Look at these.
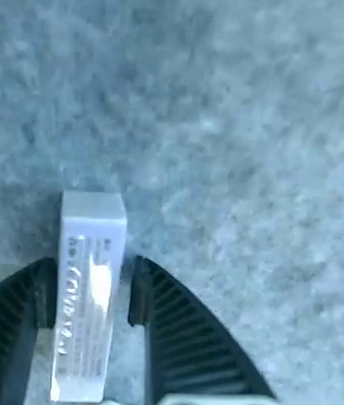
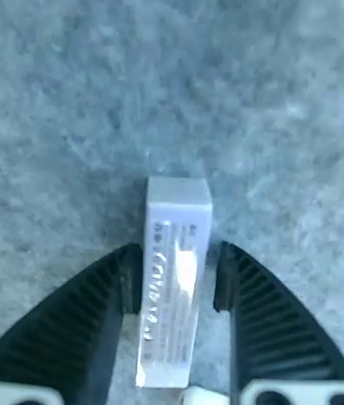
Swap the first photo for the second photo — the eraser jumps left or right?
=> Right
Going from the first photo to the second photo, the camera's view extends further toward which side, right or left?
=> Left
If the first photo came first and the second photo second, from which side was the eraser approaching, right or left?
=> Left
